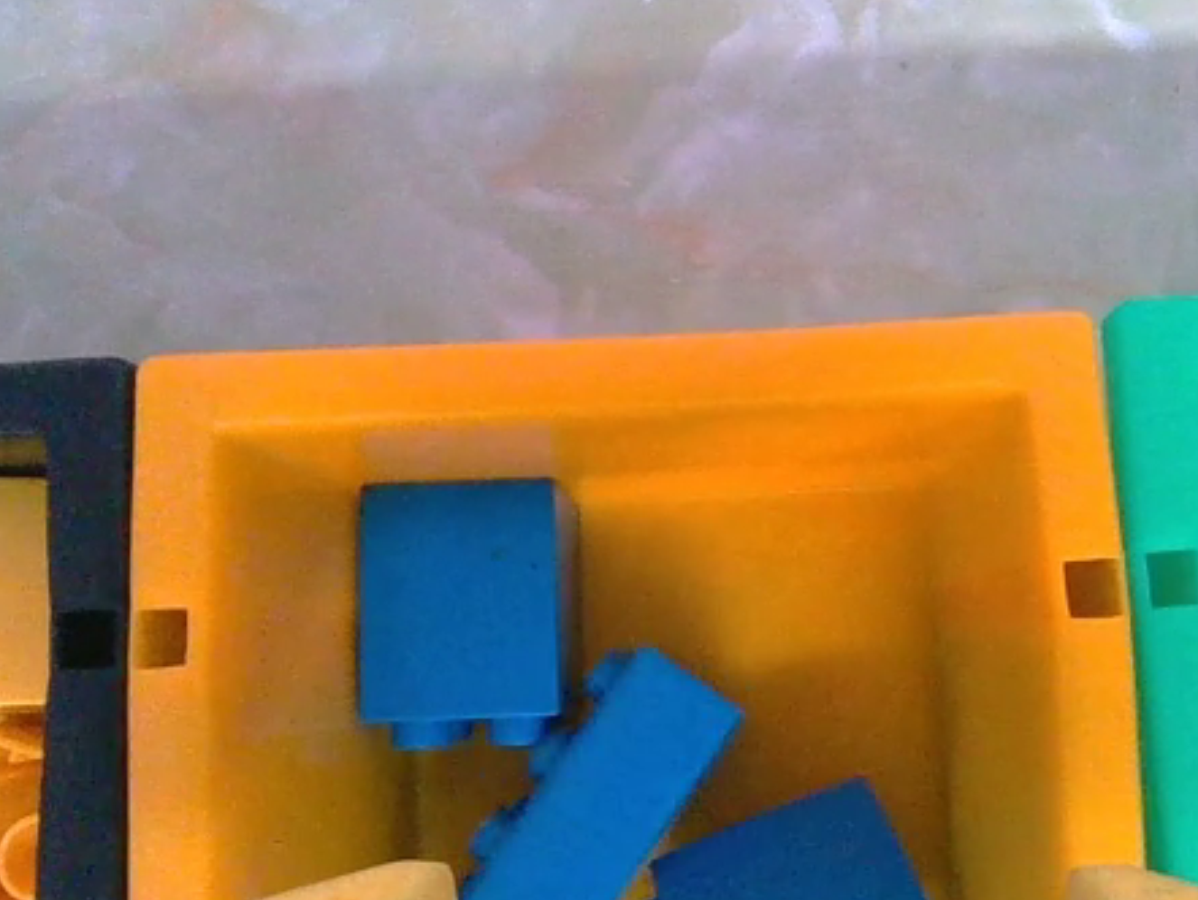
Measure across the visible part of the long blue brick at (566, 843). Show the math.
Real span ≈ 2.2 cm
Edge pixels: (515, 807), (630, 888)
Span in the image = √((630 − 515)² + (888 − 807)²) = 141 px
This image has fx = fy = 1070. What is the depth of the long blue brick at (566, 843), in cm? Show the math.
Depth = focal length × real span / span in the image = 1070 × 2.2 / 141 = 16.7 cm
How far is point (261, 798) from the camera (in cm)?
13.7
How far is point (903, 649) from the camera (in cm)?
20.2
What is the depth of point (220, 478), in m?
0.131
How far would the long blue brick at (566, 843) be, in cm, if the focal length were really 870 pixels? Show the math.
Depth = focal length × real span / span in the image = 870 × 2.2 / 141 = 13.6 cm
